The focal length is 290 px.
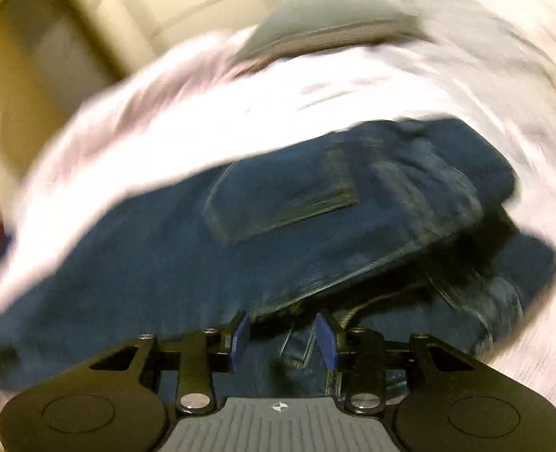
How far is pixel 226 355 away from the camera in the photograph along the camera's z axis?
83 mm

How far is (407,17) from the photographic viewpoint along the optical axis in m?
0.387

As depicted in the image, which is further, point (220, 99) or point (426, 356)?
point (220, 99)

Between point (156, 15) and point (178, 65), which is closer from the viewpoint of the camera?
point (178, 65)

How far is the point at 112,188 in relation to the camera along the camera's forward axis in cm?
45.0

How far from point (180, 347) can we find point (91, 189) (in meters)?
0.542

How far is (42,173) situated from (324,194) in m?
0.890

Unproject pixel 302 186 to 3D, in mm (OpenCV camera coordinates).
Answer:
(17, -27, 197)

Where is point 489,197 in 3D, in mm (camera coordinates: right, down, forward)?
(130, -20, 140)

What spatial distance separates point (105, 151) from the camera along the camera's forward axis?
1.891 ft

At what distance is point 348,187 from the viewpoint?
7.09 inches

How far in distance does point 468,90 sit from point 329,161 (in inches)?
10.43

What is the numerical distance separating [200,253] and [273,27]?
1.791 ft

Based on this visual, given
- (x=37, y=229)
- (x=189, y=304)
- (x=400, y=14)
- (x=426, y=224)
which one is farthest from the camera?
(x=37, y=229)

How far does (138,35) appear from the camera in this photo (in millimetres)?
1567

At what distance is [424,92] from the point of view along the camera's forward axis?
0.999 feet

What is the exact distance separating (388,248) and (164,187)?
202 millimetres

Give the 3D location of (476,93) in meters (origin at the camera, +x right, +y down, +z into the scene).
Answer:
(0.256, -0.177, 0.276)

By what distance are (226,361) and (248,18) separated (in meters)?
2.148

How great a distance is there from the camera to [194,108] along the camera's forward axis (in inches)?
20.31

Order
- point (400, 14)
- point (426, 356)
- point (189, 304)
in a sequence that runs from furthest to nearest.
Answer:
point (400, 14)
point (189, 304)
point (426, 356)

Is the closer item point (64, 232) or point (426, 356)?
point (426, 356)

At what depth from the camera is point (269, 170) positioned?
0.216 meters
